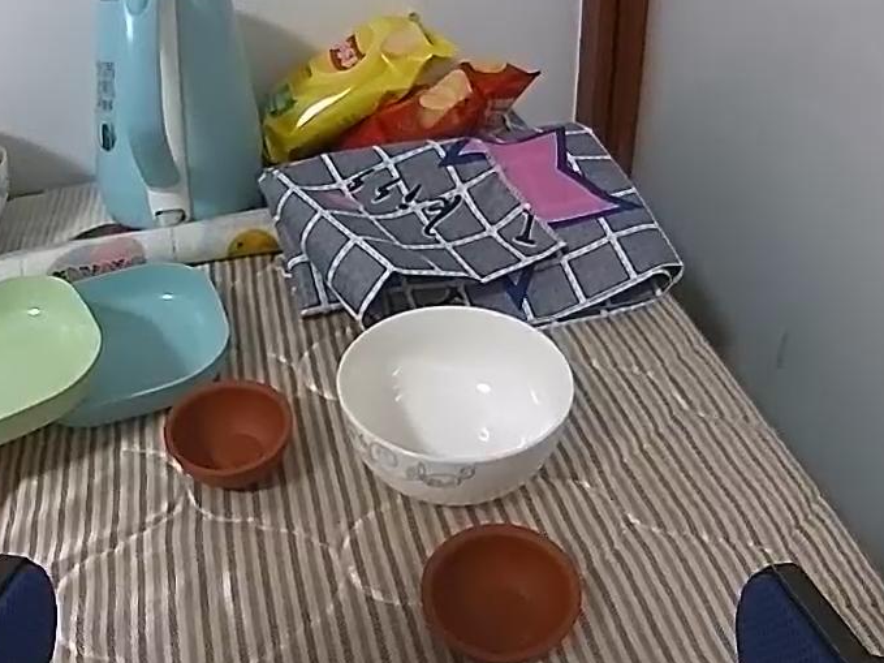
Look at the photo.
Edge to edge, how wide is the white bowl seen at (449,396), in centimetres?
12.0 centimetres
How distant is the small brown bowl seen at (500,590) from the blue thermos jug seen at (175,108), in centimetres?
42.1 centimetres
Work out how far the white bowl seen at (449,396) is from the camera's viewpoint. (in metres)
0.458 metres
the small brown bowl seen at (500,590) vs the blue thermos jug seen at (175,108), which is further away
the blue thermos jug
